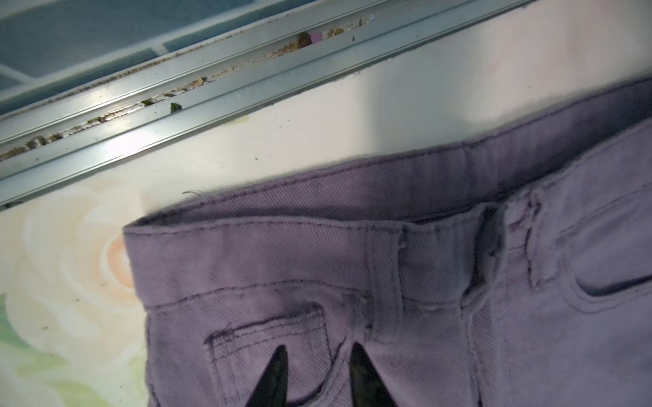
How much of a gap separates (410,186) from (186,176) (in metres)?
0.109

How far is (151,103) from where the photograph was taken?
0.103m

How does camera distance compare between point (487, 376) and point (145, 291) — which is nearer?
point (145, 291)

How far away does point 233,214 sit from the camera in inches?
4.11

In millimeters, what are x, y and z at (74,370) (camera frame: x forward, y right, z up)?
(108, -116, -67)

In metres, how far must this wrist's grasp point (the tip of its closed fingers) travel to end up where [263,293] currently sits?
0.034

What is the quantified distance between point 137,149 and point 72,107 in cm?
3.0

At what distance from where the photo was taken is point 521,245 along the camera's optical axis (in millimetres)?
125

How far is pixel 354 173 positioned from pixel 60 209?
0.132 metres

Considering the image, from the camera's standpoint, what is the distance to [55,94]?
99 millimetres

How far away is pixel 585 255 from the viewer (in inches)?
5.33

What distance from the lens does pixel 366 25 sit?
11.2 centimetres

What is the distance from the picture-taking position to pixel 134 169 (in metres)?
0.102

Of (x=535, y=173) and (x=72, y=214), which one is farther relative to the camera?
(x=535, y=173)

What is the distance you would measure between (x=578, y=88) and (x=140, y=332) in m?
0.261

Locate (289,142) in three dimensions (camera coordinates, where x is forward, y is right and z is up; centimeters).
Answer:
(11.1, -1.4, 3.5)

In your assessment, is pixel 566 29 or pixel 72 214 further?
pixel 566 29

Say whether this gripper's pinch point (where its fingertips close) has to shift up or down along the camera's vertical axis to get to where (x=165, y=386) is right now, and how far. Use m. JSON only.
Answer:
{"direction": "down", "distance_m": 0.024}

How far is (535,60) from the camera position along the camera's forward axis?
0.123 meters

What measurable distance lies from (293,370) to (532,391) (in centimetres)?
15.2

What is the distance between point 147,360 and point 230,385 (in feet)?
0.139

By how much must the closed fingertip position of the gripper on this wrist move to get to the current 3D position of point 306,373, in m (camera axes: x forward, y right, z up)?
(0.018, -0.005, -0.019)

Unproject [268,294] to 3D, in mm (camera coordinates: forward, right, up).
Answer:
(108, -24, -33)

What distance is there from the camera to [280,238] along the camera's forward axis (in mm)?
106

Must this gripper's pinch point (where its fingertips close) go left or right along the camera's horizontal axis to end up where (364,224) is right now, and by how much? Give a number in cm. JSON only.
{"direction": "right", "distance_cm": 2.3}
